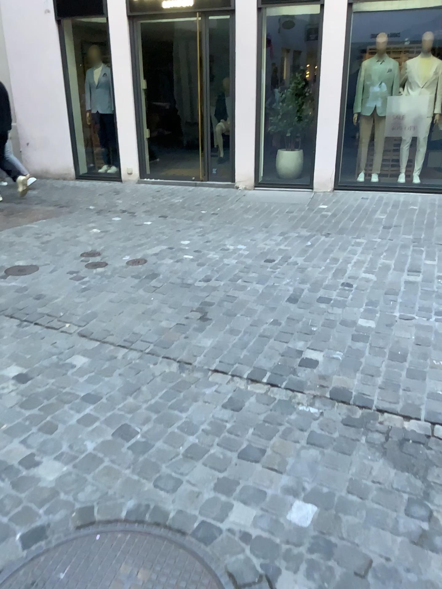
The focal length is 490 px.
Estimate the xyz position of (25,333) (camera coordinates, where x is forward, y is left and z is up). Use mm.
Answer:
(2910, 1153, -270)

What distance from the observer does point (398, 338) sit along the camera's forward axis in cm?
280

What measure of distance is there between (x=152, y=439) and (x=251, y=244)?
278cm

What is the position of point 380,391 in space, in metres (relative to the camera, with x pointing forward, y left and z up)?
(2.32, -0.76, -0.49)

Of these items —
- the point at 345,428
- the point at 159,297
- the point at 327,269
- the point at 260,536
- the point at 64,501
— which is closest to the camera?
the point at 260,536

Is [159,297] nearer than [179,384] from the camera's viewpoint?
No

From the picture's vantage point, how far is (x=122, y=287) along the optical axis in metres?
3.55

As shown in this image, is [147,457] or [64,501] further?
[147,457]

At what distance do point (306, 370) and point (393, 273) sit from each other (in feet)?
5.33

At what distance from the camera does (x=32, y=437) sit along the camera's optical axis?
2.01m

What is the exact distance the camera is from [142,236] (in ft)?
15.4

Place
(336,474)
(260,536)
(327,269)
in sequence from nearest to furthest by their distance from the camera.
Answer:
1. (260,536)
2. (336,474)
3. (327,269)

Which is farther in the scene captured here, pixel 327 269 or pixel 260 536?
pixel 327 269

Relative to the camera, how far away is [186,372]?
251cm

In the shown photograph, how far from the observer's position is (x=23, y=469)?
1.82 meters

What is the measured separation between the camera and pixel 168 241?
456 centimetres

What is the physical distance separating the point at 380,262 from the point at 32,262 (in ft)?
9.37

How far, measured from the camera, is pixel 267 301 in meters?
3.31

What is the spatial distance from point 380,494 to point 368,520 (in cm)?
13

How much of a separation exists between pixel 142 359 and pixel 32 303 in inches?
43.6

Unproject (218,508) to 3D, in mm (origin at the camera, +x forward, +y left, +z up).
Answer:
(1646, 5, -739)

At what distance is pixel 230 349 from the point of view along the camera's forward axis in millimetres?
2732

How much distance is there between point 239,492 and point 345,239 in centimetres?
338
